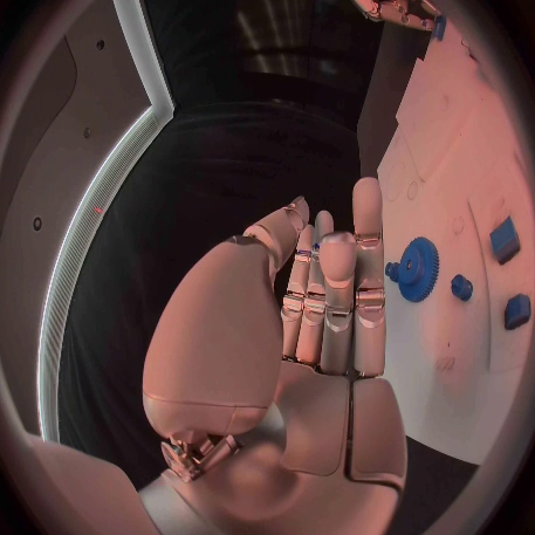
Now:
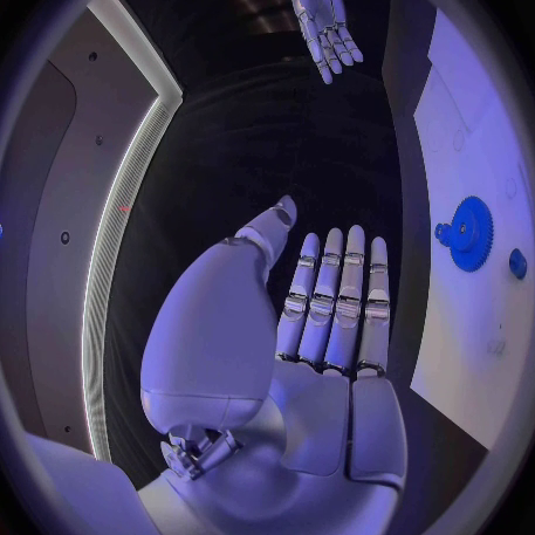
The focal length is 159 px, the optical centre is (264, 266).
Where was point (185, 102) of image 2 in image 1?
[175, 119]
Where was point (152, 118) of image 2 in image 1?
[142, 126]
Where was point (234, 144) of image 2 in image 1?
[215, 171]
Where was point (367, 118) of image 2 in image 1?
[340, 166]
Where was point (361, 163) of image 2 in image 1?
[330, 206]
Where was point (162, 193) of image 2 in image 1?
[138, 204]
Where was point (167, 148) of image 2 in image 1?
[151, 159]
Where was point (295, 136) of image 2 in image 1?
[273, 174]
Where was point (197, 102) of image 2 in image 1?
[187, 122]
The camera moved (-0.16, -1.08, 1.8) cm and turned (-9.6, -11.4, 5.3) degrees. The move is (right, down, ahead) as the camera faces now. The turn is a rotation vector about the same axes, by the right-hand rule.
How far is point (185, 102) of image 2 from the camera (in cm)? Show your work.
Match in image 1: (175, 119)
Lens distortion: too large to triangulate
Depth by eye ≈ 99.7 cm
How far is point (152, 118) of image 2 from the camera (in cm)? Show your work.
Match in image 1: (142, 126)
Lens distortion: too large to triangulate
Depth by eye ≈ 89.6 cm
